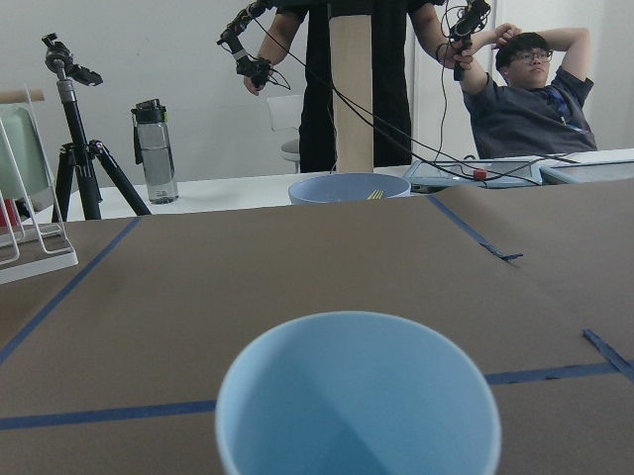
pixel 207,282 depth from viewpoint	42.2 centimeters
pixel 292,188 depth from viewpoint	76.0 centimeters
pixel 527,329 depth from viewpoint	32.1 centimeters
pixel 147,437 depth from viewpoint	24.7 centimeters
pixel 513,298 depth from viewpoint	36.2 centimeters
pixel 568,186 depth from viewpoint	64.9 centimeters
